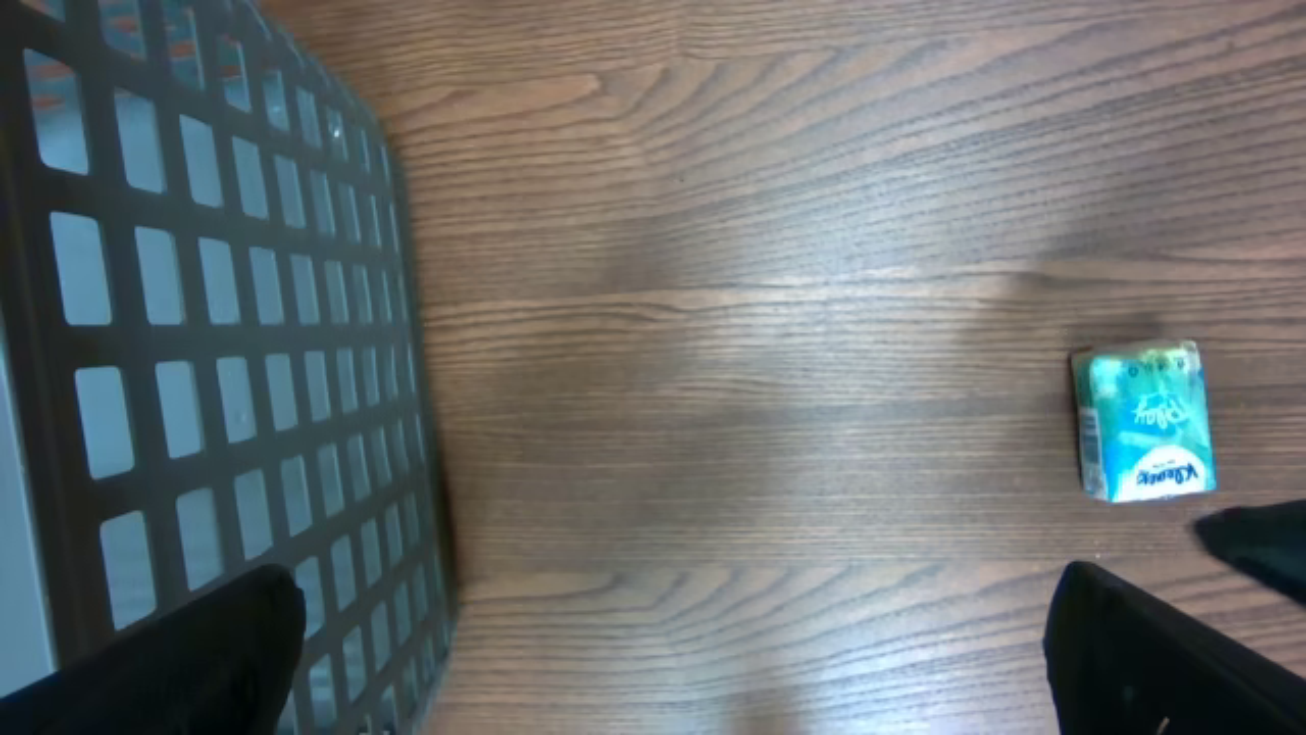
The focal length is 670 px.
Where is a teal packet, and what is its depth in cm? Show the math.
Pixel: (1139, 380)
Endpoints: (1132, 343), (1152, 499)
Size in the image = √((1152 − 1132)² + (499 − 343)²) = 157 px
True size ≈ 7.8 cm
Depth = focal length × true size ÷ size in the image = 670 × 7.8 ÷ 157 = 33.3 cm
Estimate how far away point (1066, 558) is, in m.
0.357
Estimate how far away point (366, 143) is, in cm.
31.5
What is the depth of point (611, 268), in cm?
37.2
